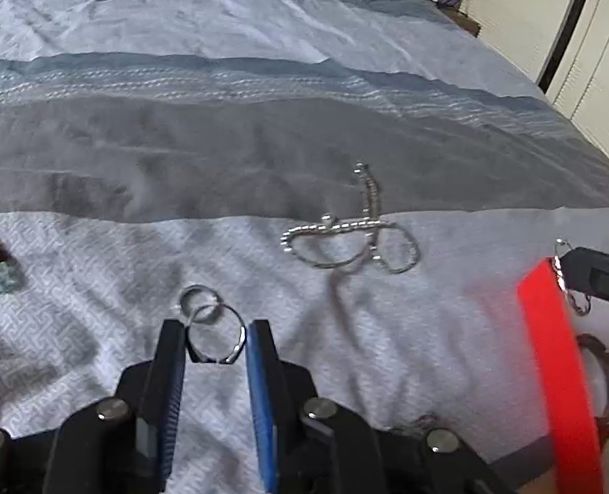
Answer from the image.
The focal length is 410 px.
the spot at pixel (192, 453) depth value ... 0.157 metres.
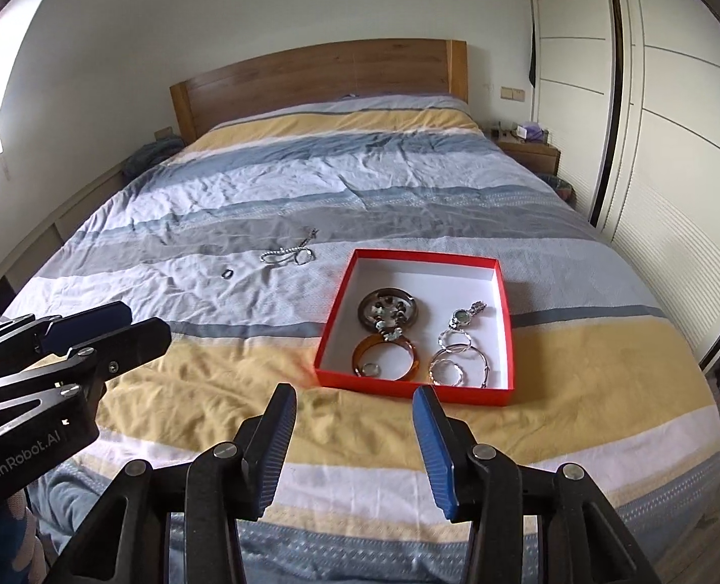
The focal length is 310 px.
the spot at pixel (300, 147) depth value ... 1.109 metres.
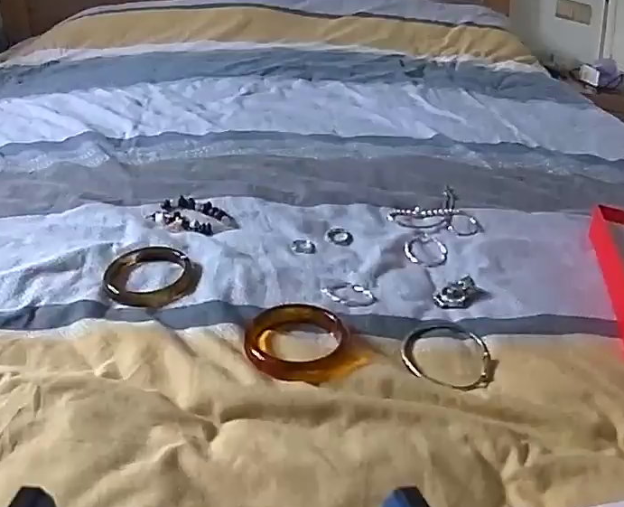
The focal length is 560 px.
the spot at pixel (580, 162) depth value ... 0.798 metres.
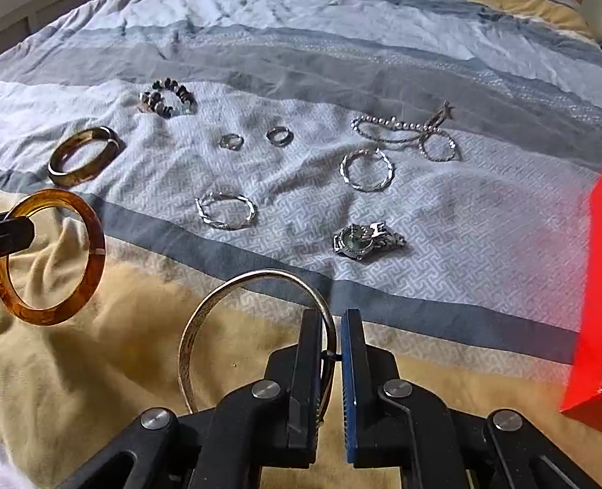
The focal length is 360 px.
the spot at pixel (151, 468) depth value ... 0.052 metres.
